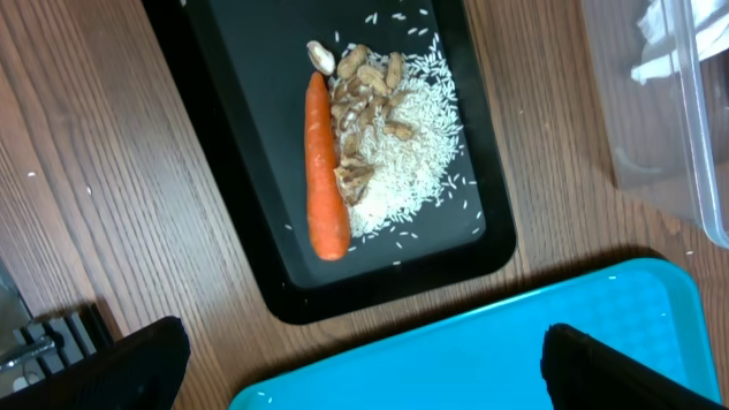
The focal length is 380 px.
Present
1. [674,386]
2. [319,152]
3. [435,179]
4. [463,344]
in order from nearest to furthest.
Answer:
1. [674,386]
2. [319,152]
3. [435,179]
4. [463,344]

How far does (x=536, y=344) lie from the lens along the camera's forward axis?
32.3cm

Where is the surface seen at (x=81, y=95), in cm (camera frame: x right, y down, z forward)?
(-21.4, -8.3, 28.1)

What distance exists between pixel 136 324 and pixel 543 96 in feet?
1.259

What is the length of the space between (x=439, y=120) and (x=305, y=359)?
234 millimetres

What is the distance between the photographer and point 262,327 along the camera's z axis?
0.325m

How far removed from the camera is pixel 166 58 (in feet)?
0.796

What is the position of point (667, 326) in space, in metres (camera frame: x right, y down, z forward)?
(0.262, 0.105, 0.317)

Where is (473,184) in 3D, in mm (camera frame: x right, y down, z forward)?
(85, -16, 290)

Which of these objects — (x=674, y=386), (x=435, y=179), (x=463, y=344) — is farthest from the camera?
(x=463, y=344)

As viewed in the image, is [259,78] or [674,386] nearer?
[674,386]

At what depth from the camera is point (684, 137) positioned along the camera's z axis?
191 mm

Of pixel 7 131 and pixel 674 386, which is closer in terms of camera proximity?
pixel 674 386

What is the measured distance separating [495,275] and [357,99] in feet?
0.595

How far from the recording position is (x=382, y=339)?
0.325m

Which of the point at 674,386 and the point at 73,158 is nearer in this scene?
the point at 674,386

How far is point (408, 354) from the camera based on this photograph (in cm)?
32.7

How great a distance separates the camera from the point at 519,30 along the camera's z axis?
0.265 meters

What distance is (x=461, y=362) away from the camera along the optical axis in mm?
328

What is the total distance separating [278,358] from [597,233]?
0.291 meters

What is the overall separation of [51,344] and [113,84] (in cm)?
22.3

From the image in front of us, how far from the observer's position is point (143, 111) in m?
0.283

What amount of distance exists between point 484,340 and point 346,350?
12.1 centimetres
